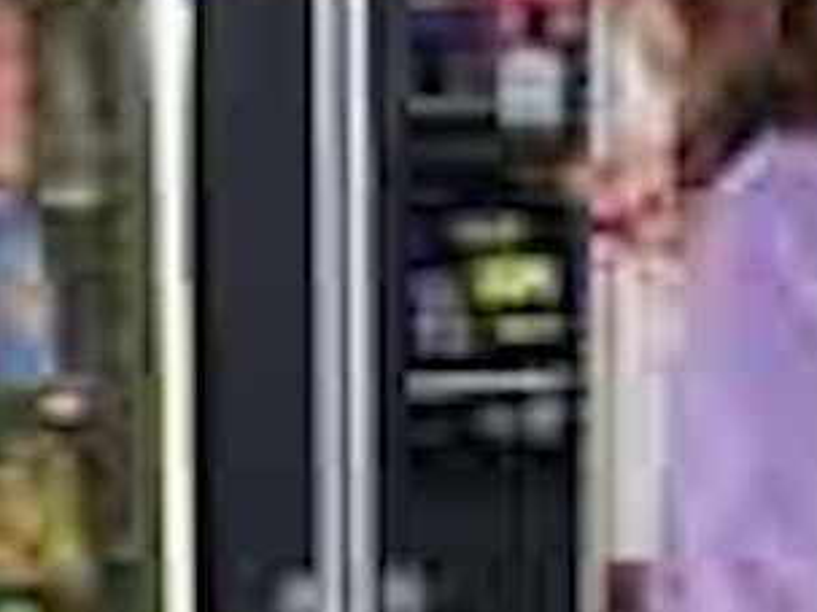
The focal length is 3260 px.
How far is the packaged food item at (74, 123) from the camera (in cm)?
298.2
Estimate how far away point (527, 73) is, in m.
2.86
